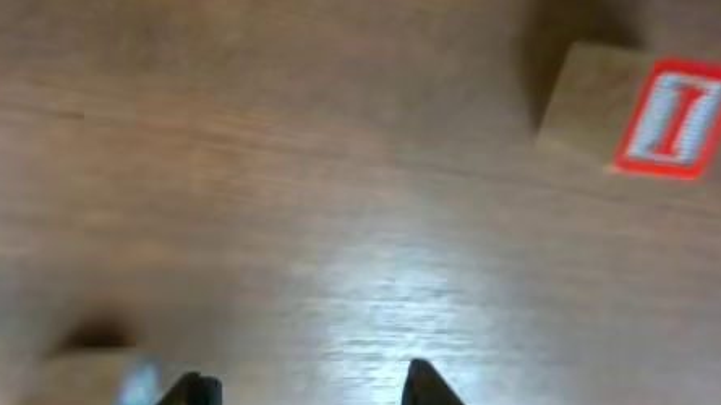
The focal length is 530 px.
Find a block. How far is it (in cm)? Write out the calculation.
Location: (642, 106)
Edge pixels: (631, 172), (650, 56)
Size in the image = sqrt((650 - 631)^2 + (172 - 56)^2) = 118 px
Actual size: about 2.9 cm
Depth = focal length * actual size / size in the image = 530 * 2.9 / 118 = 13.0 cm
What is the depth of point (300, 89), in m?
0.141
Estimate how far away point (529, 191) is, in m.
0.169
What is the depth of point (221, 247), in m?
0.155
